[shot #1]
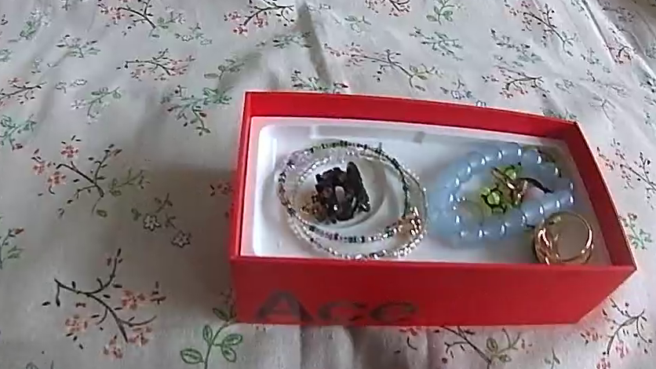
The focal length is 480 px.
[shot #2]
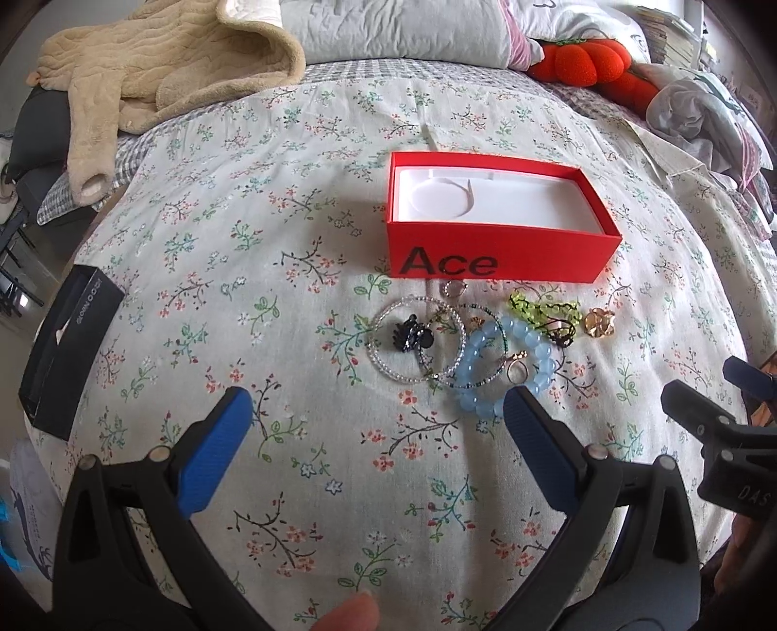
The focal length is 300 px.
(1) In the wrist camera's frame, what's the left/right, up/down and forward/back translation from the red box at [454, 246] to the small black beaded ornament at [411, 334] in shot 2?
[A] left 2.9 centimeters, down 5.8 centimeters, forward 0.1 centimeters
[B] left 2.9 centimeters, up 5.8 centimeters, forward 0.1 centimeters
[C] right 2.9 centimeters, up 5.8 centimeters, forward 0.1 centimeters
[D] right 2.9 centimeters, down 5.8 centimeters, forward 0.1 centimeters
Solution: [A] left 2.9 centimeters, down 5.8 centimeters, forward 0.1 centimeters
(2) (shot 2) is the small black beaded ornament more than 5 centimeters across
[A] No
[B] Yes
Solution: [A] No
